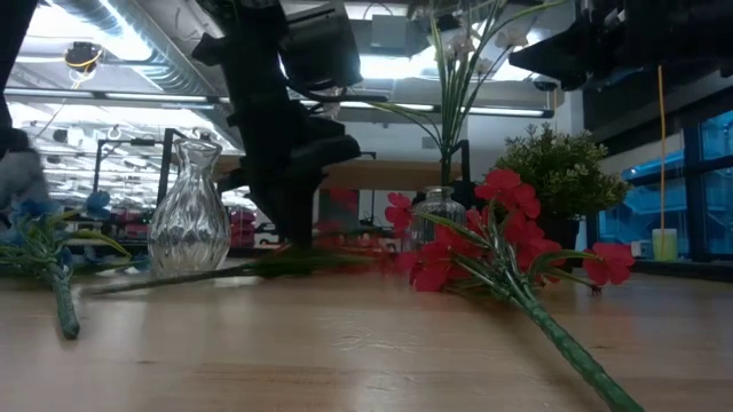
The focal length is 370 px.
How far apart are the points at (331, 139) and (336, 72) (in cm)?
8.7
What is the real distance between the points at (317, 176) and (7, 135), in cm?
34.4
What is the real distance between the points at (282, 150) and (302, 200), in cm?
5.5
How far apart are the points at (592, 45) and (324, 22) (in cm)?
25.7
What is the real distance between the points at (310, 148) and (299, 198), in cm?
9.0
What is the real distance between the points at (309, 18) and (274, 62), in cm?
5.2
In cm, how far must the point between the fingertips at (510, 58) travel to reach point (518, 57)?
1.0
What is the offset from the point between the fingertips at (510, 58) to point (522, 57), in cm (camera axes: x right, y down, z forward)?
1.0, 0.3, -1.0
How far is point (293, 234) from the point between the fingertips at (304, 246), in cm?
2.2
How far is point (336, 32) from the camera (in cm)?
33.4
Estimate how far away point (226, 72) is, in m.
0.346
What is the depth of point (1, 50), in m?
0.386
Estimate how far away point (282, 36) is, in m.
0.346
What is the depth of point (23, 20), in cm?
39.8
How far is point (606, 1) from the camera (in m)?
0.384
